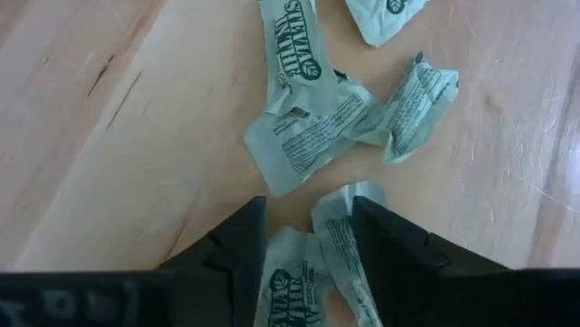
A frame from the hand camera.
Which one is less deep in the scene, the point at (452, 44) or the point at (177, 179)? Reply in plain English.

In the depth comparison of the point at (452, 44) and the point at (177, 179), the closer one is the point at (177, 179).

Find the depth of the point at (365, 16). Answer in inches. A rough figure will do. Reply in plain English.

The point at (365, 16) is at a depth of 5 in.

How distant is the point at (159, 55) from the point at (177, 179) (inches)? A rough figure will do. Reply in plain English.

The estimated distance from the point at (159, 55) to the point at (177, 179) is 2 in.

How far is the point at (159, 55) from me, looking through this camera (inches)? A rough figure will do. Reply in plain English.

In this image, the depth of the point at (159, 55) is roughly 4 in.

Estimate the camera's range to the point at (195, 128). Answer in inches. A rough figure will do. Reply in plain English.

The point at (195, 128) sits 4 in from the camera.

Please report the distance between the lens and the point at (91, 243). Answer in inches. A rough figure will do. Reply in plain English.

By my estimate, the point at (91, 243) is 4 in from the camera.

Can you estimate how far the point at (365, 16) is from the point at (91, 243) (inches)? A rough figure will do. Reply in plain English.

The point at (365, 16) lies at a distance from the point at (91, 243) of about 5 in.

quick q: the point at (129, 64) under 9 in from the cam? True or false?

True

